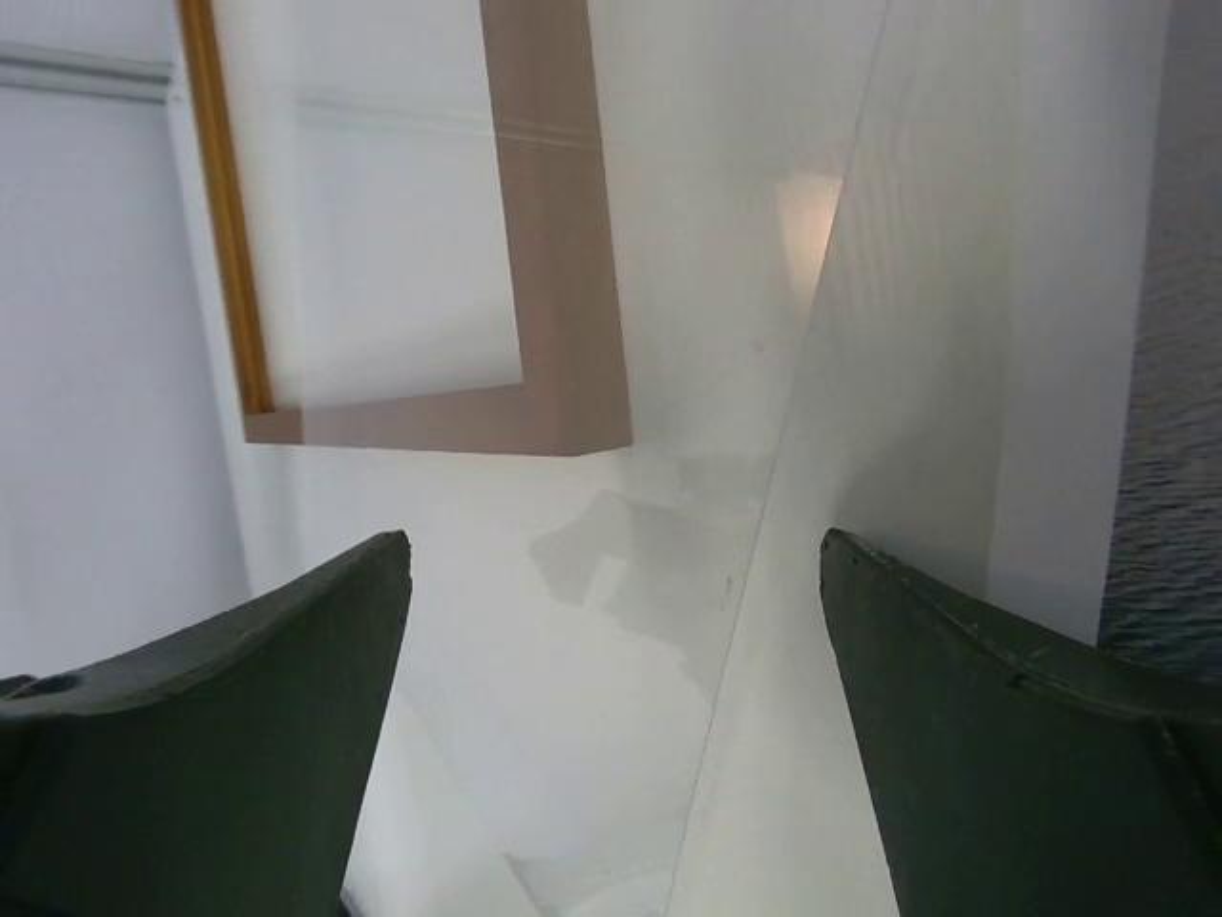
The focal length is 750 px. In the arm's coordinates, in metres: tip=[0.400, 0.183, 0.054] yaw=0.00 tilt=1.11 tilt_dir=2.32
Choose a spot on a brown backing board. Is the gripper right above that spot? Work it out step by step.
Brown backing board: at (566, 409)
Spot straight below the gripper: (740, 521)
Error right in the picture ≈ -0.048 m
Error up in the picture ≈ 0.022 m
Picture right, in the arm's axes = (cos(yaw), sin(yaw)) = (cos(0.00), sin(0.00)) = (1.000, 0.000)
Picture up, in the arm's axes = (-sin(yaw), cos(yaw)) = (0.000, 1.000)
Move = error right · picture right + error up · picture up = -0.048 · (1.000, 0.000) + 0.022 · (0.000, 1.000) = (-0.048, 0.022) m
Goal = tip + move = (0.400, 0.183) + (-0.048, 0.022) = (0.352, 0.205) m
Length of the move = √((-0.048)² + 0.022²) = 0.053 m
Lined up (within 0.02 m)? 0.053 ≥ 0.02, so no
